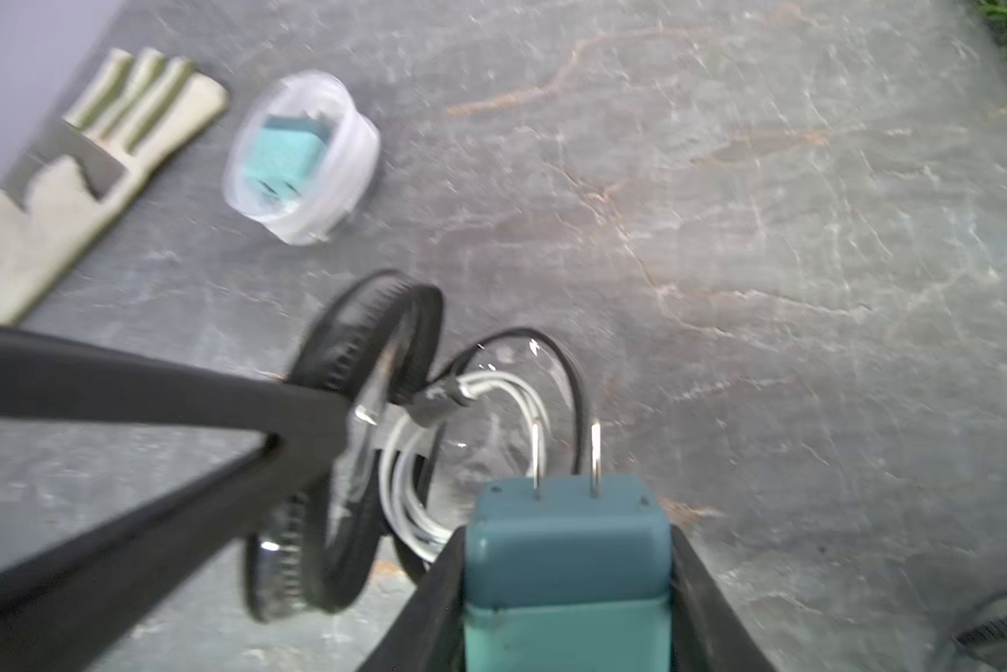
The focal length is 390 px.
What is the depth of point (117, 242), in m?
0.291
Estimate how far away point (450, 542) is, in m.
0.090
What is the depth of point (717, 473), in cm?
17.9
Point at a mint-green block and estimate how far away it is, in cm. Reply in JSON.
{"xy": [603, 644], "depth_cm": 7.2}
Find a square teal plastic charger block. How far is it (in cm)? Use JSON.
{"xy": [568, 556], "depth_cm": 7.2}
